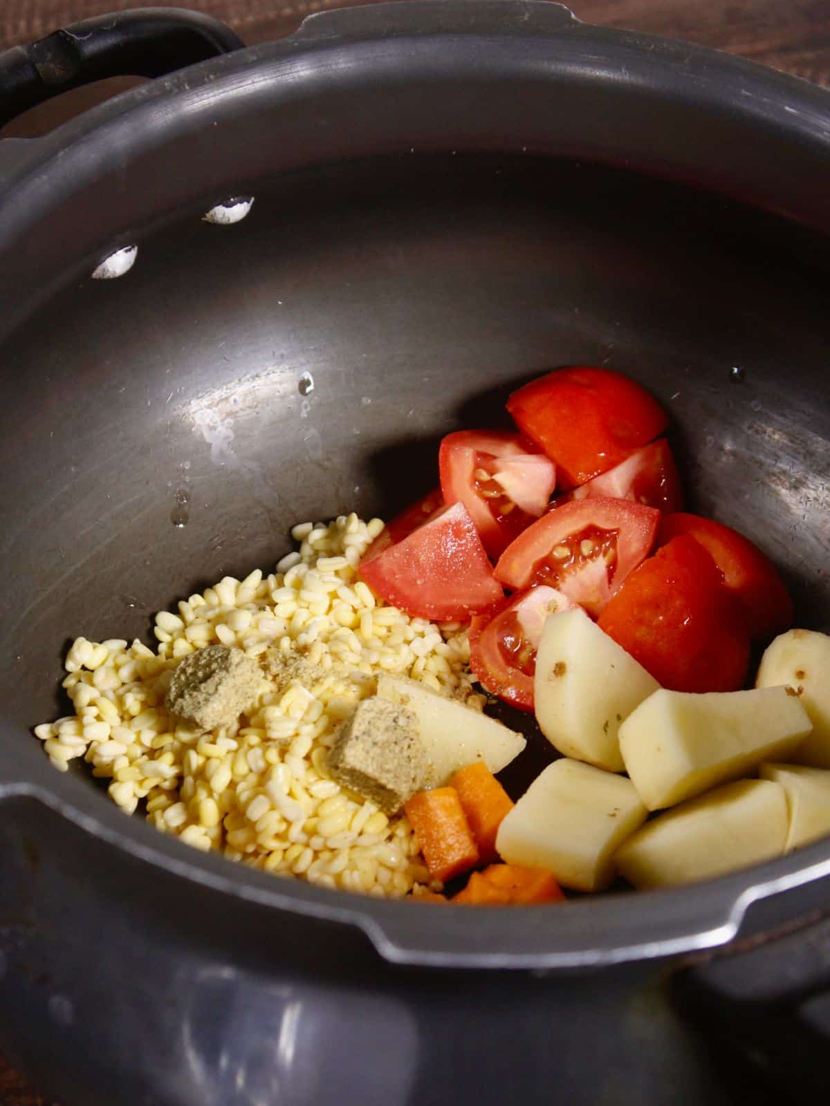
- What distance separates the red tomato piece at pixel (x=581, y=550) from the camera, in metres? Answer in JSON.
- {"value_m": 0.439}
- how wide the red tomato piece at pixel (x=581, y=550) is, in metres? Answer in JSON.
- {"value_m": 0.030}
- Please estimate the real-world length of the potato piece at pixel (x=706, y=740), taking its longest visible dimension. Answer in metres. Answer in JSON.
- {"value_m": 0.043}
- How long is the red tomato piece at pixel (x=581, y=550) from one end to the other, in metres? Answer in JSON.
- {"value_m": 0.045}
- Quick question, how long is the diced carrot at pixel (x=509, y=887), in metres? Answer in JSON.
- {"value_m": 0.024}
